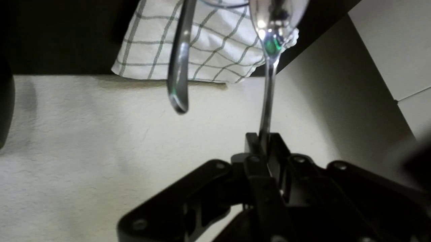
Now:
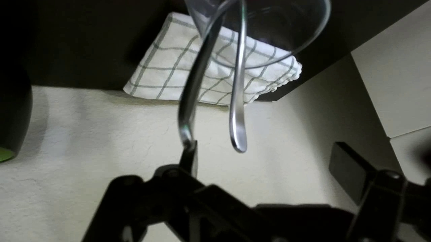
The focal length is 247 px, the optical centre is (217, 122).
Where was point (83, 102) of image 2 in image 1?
[72, 89]
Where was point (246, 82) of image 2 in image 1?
[241, 52]
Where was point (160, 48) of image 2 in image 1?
[143, 17]
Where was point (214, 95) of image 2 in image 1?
[209, 71]
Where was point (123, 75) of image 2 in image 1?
[110, 55]
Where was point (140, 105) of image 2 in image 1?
[133, 88]
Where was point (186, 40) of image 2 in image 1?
[170, 6]
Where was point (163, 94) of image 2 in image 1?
[154, 73]
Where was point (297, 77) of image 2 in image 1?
[294, 43]
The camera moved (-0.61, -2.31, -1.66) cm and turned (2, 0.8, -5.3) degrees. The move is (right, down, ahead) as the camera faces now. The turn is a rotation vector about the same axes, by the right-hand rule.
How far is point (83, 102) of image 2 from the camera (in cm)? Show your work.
Match in image 1: (72, 89)
Lens distortion: small
With the camera's turn undone = (72, 89) rotated by (-2, -0.8, 5.3) degrees = (71, 84)
Disparity in y = 84 - 102 = -18 px
Pixels from centre = 84 - 122 = -38 px
Depth = (focal length * move down - pixels from centre * move ahead) / disparity = (247 * (-2.31) - (-38) * (-1.66)) / (-18) = (-570.57 - 63.08) / (-18) = -633.65 / (-18) = 35.2 cm
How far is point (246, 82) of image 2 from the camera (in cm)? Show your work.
Match in image 1: (241, 52)
Lens distortion: small
With the camera's turn undone = (241, 52) rotated by (-2, -0.8, 5.3) degrees = (243, 64)
Disparity in y = 64 - 82 = -18 px
Pixels from centre = 64 - 122 = -58 px
Depth = (focal length * move down - pixels from centre * move ahead) / disparity = (247 * (-2.31) - (-58) * (-1.66)) / (-18) = (-570.57 - 96.28) / (-18) = -666.85 / (-18) = 37.0 cm
